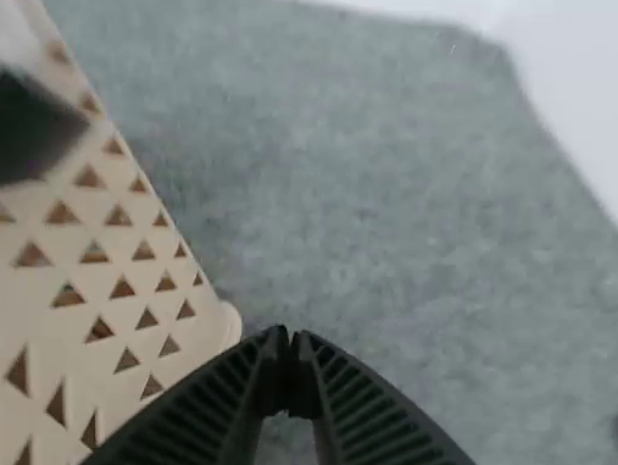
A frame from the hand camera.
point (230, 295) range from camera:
294 mm.
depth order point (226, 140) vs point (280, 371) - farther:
Point (226, 140).
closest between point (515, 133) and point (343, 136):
Point (343, 136).
